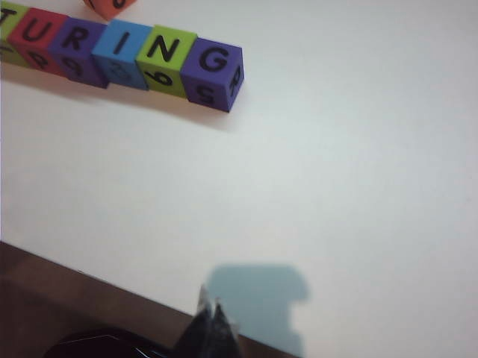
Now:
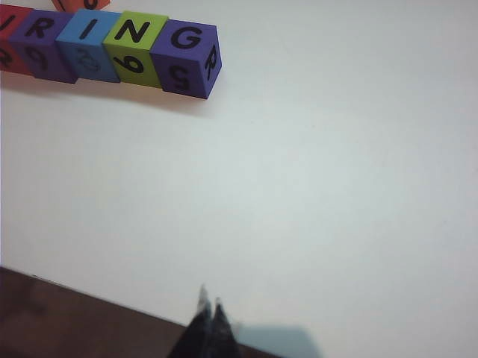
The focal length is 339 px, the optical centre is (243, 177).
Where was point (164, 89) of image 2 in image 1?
[189, 100]
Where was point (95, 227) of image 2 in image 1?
[131, 231]
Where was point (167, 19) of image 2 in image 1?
[196, 38]
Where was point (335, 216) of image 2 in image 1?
[337, 234]
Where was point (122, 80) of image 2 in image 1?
[150, 89]
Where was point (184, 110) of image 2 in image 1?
[208, 122]
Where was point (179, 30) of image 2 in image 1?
[207, 50]
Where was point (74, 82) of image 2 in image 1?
[105, 87]
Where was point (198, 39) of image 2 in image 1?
[224, 62]
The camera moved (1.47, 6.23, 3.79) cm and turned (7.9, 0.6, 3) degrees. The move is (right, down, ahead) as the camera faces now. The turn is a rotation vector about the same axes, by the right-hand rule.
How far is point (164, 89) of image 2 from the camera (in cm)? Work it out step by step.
Same point in image 1: (189, 100)
Lens distortion: small
Corrected for the turn = (189, 100) rotated by (-7.9, -0.6, -3) degrees = (184, 151)
Shift in y = 151 - 89 = 62 px
Pixels from centre = 151 - 177 = -26 px
Depth = (focal length * move down - pixels from centre * move ahead) / shift = (339 * 6.23 - (-26) * 3.79) / 62 = (2111.97 - (-98.54)) / 62 = 2210.51 / 62 = 35.7 cm
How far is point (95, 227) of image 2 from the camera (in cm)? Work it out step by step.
Same point in image 1: (131, 231)
Lens distortion: small
Corrected for the turn = (131, 231) rotated by (-7.9, -0.6, -3) degrees = (128, 287)
Shift in y = 287 - 227 = 60 px
Pixels from centre = 287 - 177 = 110 px
Depth = (focal length * move down - pixels from centre * move ahead) / shift = (339 * 6.23 - 110 * 3.79) / 60 = (2111.97 - 416.9) / 60 = 1695.07 / 60 = 28.3 cm
